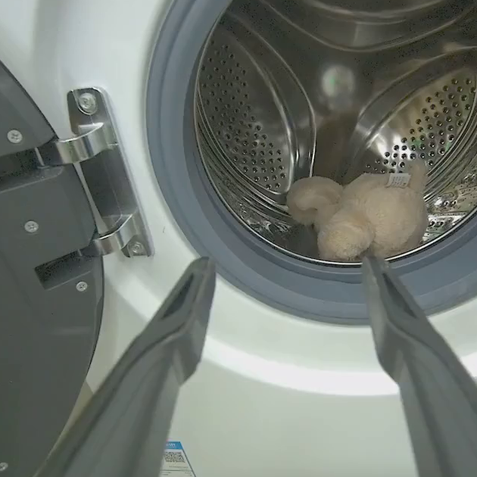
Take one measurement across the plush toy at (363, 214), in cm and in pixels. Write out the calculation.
Real span: about 13.3 cm
Opposite edges: (301, 223), (424, 206)
Apparent span = sqrt((424 - 301)^2 + (223 - 206)^2) = 124 px
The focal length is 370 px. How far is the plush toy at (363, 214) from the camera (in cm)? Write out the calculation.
Distance = focal length * real span / apparent span = 370 * 13.3 / 124 = 39.7 cm
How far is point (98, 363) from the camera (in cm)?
38.4
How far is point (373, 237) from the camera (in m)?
0.40
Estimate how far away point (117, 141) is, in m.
0.28
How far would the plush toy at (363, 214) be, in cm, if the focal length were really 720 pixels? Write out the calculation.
Distance = focal length * real span / apparent span = 720 * 13.3 / 124 = 77.2 cm
